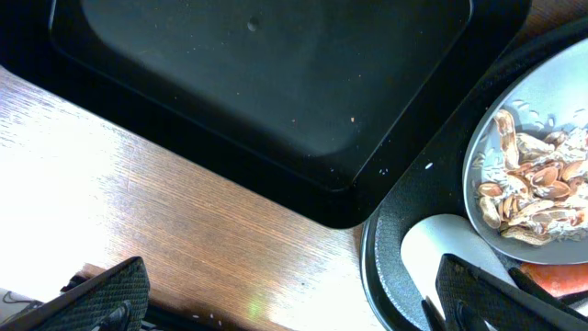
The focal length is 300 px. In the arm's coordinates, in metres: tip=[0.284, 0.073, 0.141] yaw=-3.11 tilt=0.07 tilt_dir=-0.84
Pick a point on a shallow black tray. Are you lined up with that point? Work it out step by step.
Shallow black tray: at (257, 83)
Going straight down, the gripper lands at: (301, 134)
Error right in the picture ≈ -0.033 m
Error up in the picture ≈ 0.038 m
Picture right, in the arm's axes = (cos(yaw), sin(yaw)) = (cos(-3.11), sin(-3.11)) = (-1.000, -0.032)
Picture up, in the arm's axes = (-sin(yaw), cos(yaw)) = (0.032, -1.000)
Move = error right × picture right + error up × picture up = -0.033 × (-1.000, -0.032) + 0.038 × (0.032, -1.000) = (0.034, -0.037) m
Target = tip + move = (0.284, 0.073) + (0.034, -0.037) = (0.318, 0.036) m
Distance to move = √(0.034² + (-0.037)²) = 0.050 m
Lined up (within 0.02 m)? 0.050 ≥ 0.02, so no
